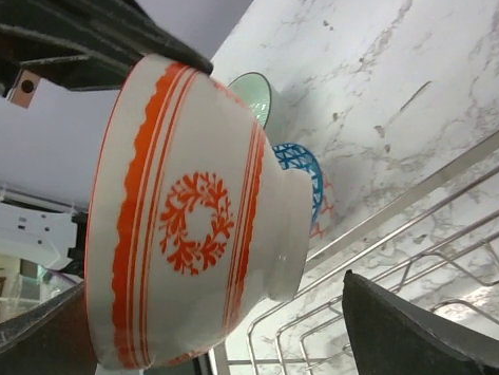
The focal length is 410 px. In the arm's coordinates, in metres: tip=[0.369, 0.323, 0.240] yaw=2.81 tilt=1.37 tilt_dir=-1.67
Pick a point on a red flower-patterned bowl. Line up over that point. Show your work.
Red flower-patterned bowl: at (197, 230)
Spot straight below the gripper: (465, 338)
Gap right in the image ~ 0.029 m (as if seen from straight overhead; perspective puts the point's pixel left of the landing spot)
Gap up in the image ~ 0.002 m
Image right, in the arm's axes = (cos(yaw), sin(yaw)) = (cos(2.81), sin(2.81)) = (-0.946, 0.326)
Image up, in the arm's axes = (-sin(yaw), cos(yaw)) = (-0.326, -0.946)
Move = gap right * image right + gap up * image up = 0.029 * (-0.946, 0.326) + 0.002 * (-0.326, -0.946) = (-0.028, 0.008) m
Goal = tip + move = (0.369, 0.323) + (-0.028, 0.008) = (0.341, 0.331) m
Length of the move = sqrt((-0.028)**2 + 0.008**2) = 0.029 m
Lined up before the move (within 0.02 m)? 0.029 >= 0.02, so no
